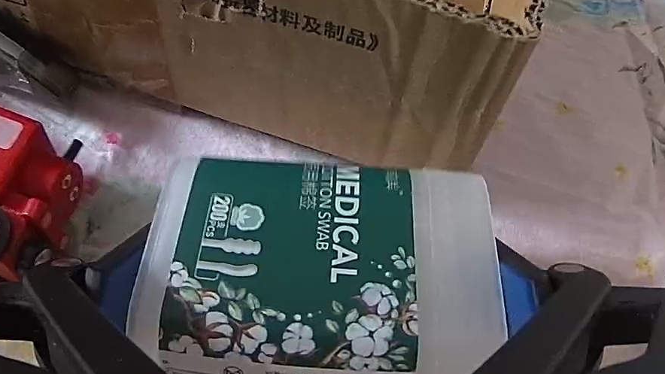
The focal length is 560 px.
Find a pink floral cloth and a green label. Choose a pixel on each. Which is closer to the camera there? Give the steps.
Pink floral cloth: pixel (620, 159), depth ≈ 19.8 cm
Green label: pixel (294, 267), depth ≈ 10.1 cm
Comparison: 10.1 < 19.8
Closer to the camera: green label
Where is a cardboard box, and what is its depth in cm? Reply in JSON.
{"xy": [256, 33], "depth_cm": 14.5}
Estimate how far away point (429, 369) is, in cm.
8.8
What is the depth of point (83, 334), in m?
0.07
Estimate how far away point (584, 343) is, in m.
0.07
